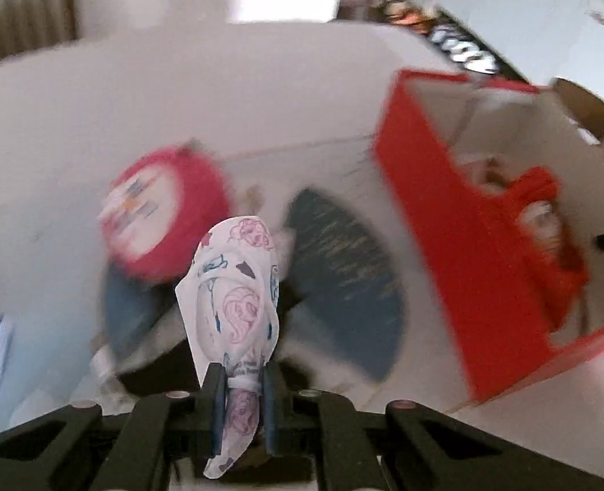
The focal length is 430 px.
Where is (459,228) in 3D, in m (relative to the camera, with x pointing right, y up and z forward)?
(0.128, 0.015, 0.332)

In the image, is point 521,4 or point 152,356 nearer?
point 152,356

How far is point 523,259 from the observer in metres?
0.295

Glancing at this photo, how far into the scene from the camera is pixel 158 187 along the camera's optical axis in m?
0.287

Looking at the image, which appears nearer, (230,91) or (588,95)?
(230,91)

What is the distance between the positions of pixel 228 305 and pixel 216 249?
1.09 inches

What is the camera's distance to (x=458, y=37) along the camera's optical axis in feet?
7.579

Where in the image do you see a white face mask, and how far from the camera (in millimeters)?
(238, 291), 152 millimeters

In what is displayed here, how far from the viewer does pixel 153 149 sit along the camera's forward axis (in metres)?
0.413

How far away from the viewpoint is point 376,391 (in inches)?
12.13

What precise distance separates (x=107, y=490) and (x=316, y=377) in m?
0.259

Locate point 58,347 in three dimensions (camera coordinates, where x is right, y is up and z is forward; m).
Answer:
(-0.182, -0.076, 0.280)

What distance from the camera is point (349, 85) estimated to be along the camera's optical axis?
1.761 ft

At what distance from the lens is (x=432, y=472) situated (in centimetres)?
6.7

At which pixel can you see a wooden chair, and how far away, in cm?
[0,20], 84.5 cm

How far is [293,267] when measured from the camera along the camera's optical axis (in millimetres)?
359

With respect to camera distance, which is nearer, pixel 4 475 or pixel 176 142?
pixel 4 475

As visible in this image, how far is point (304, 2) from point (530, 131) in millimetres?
1134

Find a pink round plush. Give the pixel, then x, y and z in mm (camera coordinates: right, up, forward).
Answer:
[166,216], at (-91, 20, 282)

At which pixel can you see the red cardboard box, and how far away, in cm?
[437, 256], 36.7 cm

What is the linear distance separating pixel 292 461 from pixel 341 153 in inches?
12.31
